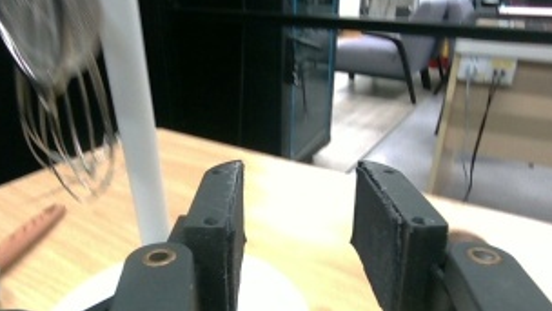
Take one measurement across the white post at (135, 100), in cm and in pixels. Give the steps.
True size: about 1.8 cm
Edge pixels: (114, 104), (150, 99)
Apparent size = sqrt((150 - 114)^2 + (104 - 99)^2) = 36 px
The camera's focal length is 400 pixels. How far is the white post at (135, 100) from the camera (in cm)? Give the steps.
Distance from the camera = focal length * true size / apparent size = 400 * 1.8 / 36 = 20.0 cm
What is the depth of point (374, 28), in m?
1.056
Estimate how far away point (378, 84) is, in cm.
369.5
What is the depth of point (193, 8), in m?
1.368
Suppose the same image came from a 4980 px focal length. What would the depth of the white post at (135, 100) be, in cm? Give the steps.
Distance from the camera = focal length * true size / apparent size = 4980 * 1.8 / 36 = 249.0 cm
